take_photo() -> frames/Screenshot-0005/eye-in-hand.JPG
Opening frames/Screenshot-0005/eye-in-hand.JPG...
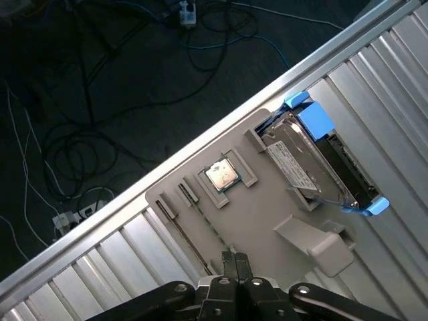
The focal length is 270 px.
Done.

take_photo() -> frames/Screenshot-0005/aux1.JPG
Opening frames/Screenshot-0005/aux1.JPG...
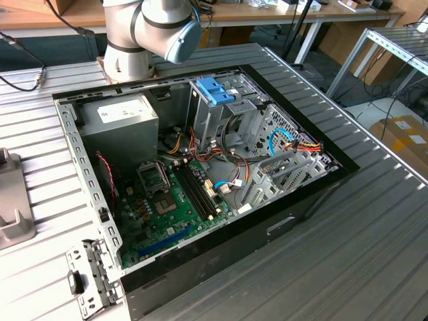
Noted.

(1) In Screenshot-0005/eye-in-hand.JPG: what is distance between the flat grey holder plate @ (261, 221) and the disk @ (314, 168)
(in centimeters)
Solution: 15
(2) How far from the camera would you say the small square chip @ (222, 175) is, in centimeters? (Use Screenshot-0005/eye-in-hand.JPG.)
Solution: 35
